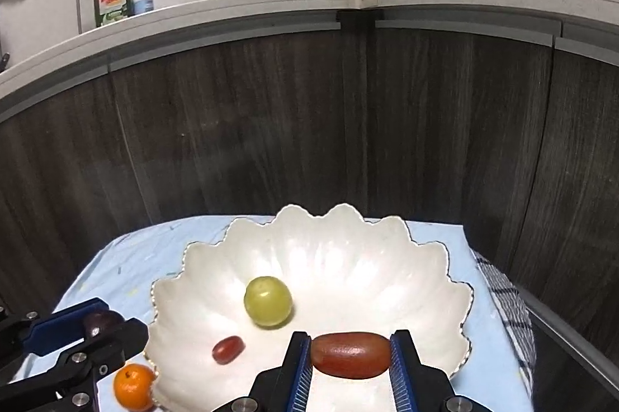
**Measured from the camera's view, what's the offset of the green grape seen at column 268, row 298 from the white scalloped bowl seen at column 351, row 272 in left/right, up/down and forward/back?
(A) left 3.1 inches, up 0.8 inches, back 2.5 inches
(B) left 3.1 inches, down 0.8 inches, back 2.5 inches
(C) right 3.1 inches, down 0.8 inches, back 2.5 inches
(D) right 3.1 inches, up 0.8 inches, back 2.5 inches**
(B) left 3.1 inches, down 0.8 inches, back 2.5 inches

**From this view, does the green grape seen at column 268, row 298 appear narrower than 0.7 inches?
(A) Yes
(B) No**
(B) No

**Compared with the red oval fruit seen at column 231, row 345, which side is the white scalloped bowl seen at column 351, row 272 on in the image, left or right?
(A) left
(B) right**
(B) right

